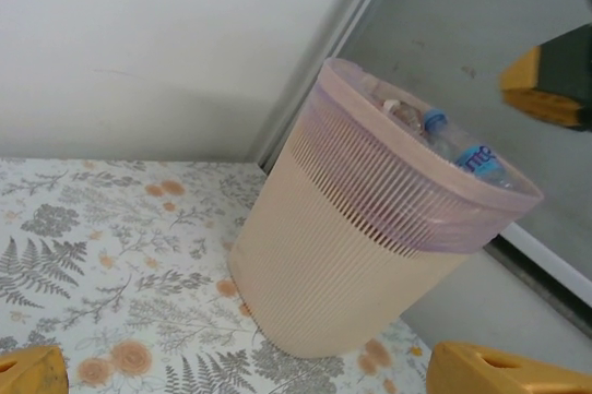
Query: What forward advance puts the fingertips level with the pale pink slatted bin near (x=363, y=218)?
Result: Looks like 31.1 centimeters.
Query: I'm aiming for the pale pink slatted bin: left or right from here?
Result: The answer is right.
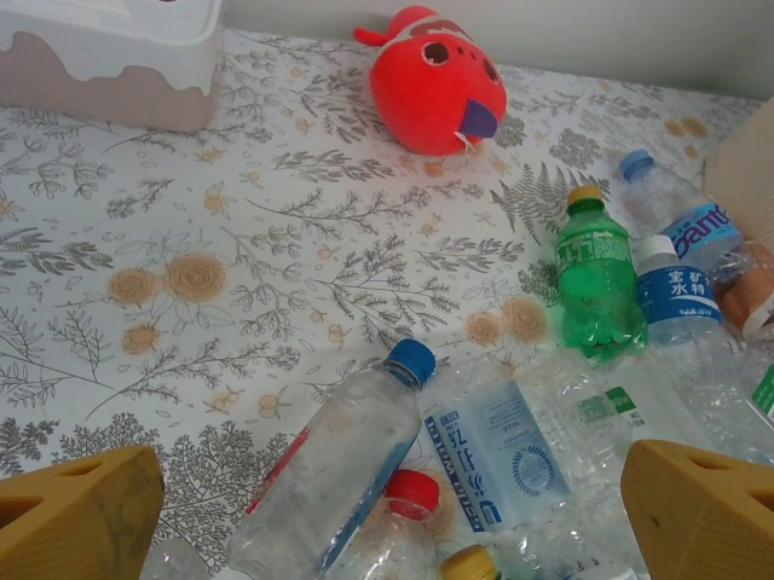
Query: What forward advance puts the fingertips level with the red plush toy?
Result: Looks like 33.8 centimeters.
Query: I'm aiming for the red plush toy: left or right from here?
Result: The answer is right.
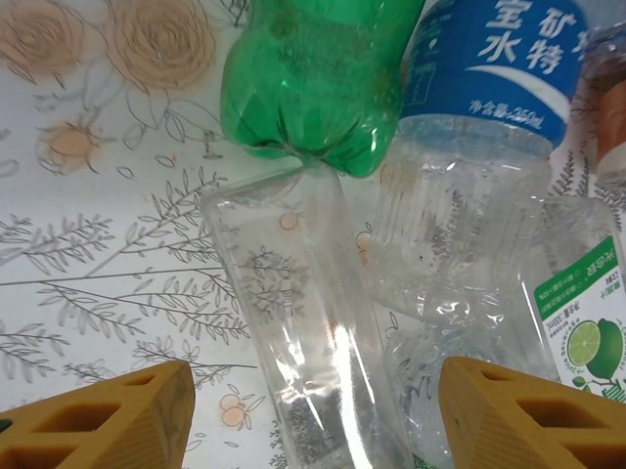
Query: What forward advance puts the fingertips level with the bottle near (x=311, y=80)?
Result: Looks like 6.0 centimeters.
